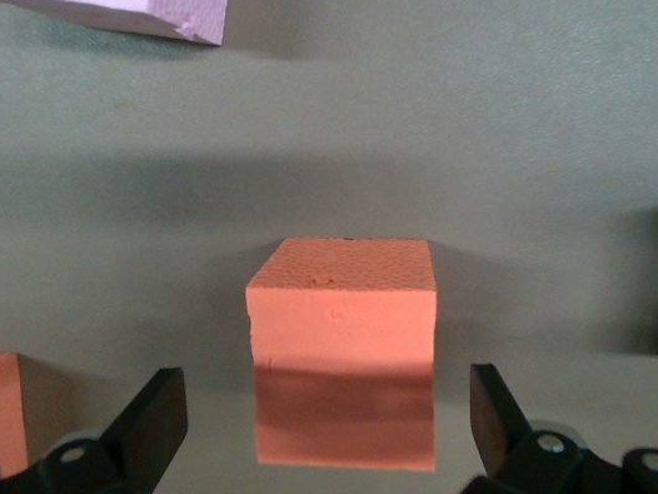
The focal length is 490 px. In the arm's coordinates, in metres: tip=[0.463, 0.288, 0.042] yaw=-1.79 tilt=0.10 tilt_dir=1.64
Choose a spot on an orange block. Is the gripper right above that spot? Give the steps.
Orange block: at (342, 309)
Where the gripper would land: (328, 372)
Gap right in the image: about 0.007 m
Gap up in the image: about 0.027 m
Image right, in the arm's axes = (cos(yaw), sin(yaw)) = (cos(-1.79), sin(-1.79)) = (-0.217, -0.976)
Image up, in the arm's axes = (-sin(yaw), cos(yaw)) = (0.976, -0.217)
Move = gap right * image right + gap up * image up = 0.007 * (-0.217, -0.976) + 0.027 * (0.976, -0.217) = (0.025, -0.013) m
Target = tip + move = (0.463, 0.288) + (0.025, -0.013) = (0.488, 0.275) m
Distance to move = sqrt(0.025^2 + (-0.013)^2) = 0.028 m
Lined up (within 0.02 m)? 0.028 >= 0.02, so no
